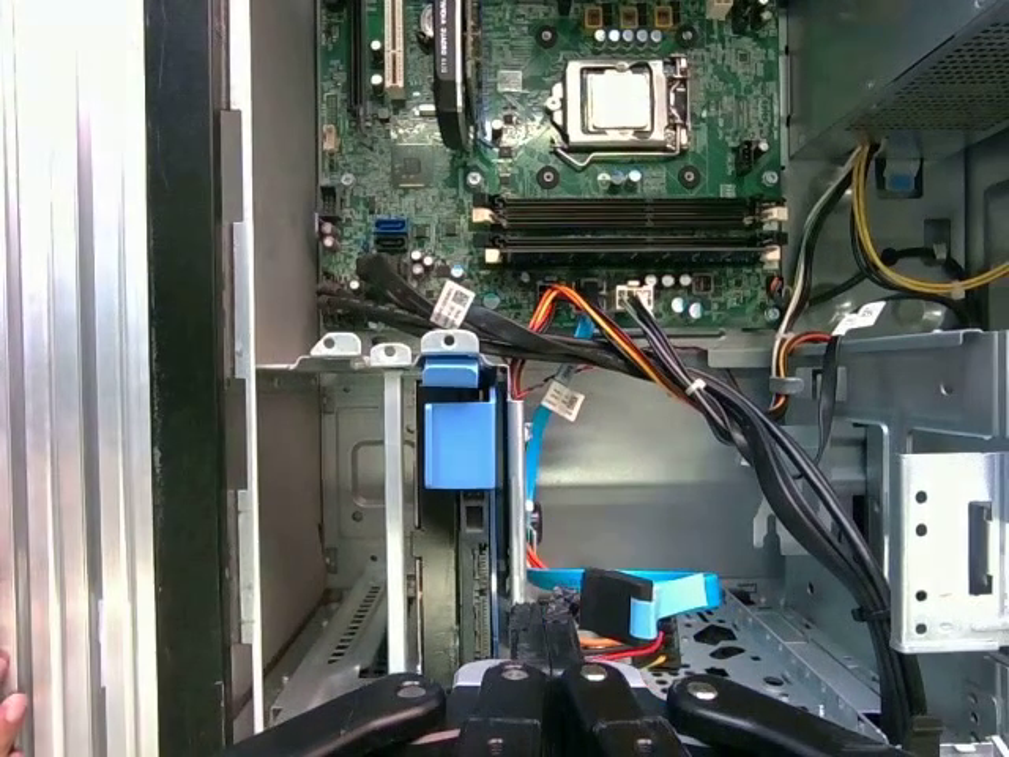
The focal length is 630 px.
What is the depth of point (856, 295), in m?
0.341
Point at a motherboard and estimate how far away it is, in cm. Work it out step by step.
Position in the image: (516, 145)
Edges: (319, 164), (781, 164)
Size in the image = 781 − 319 = 462 px
Actual size ≈ 24.6 cm
Depth = focal length × actual size / size in the image = 630 × 24.6 / 462 = 33.5 cm
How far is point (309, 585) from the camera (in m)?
0.295
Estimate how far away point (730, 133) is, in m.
0.332
